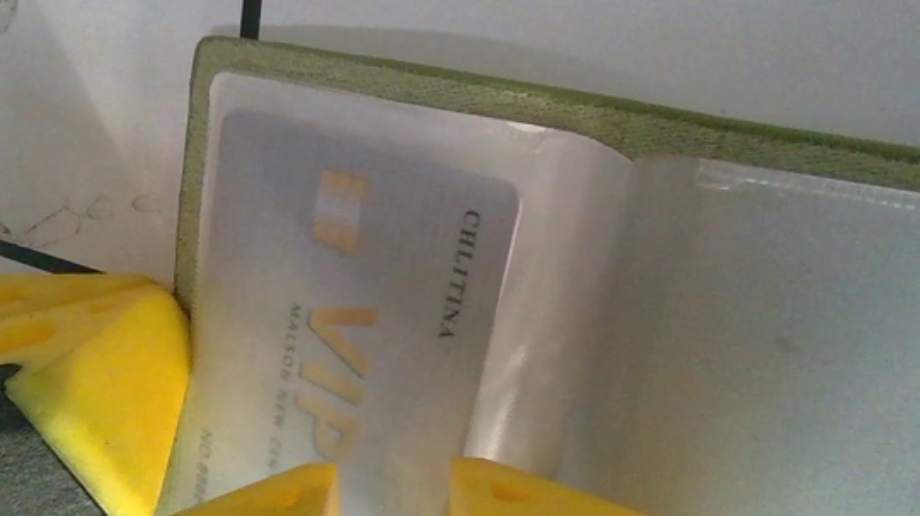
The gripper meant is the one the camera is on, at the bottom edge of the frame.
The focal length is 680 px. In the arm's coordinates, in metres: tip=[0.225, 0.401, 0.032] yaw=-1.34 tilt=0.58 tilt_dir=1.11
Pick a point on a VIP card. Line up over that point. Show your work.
VIP card: pixel (343, 327)
Where the gripper would land: (406, 481)
Gap right in the picture ≈ -0.008 m
Gap up in the picture ≈ 0.022 m
Picture right, in the arm's axes = (cos(yaw), sin(yaw)) = (cos(-1.34), sin(-1.34)) = (0.229, -0.973)
Picture up, in the arm's axes = (-sin(yaw), cos(yaw)) = (0.973, 0.229)
Move = gap right × picture right + gap up × picture up = -0.008 × (0.229, -0.973) + 0.022 × (0.973, 0.229) = (0.020, 0.013) m
New position = tip + move = (0.225, 0.401) + (0.020, 0.013) = (0.245, 0.414) m
Distance to move = √(0.020² + 0.013²) = 0.024 m
Lined up before moving (within 0.02 m)? 0.024 ≥ 0.02, so no
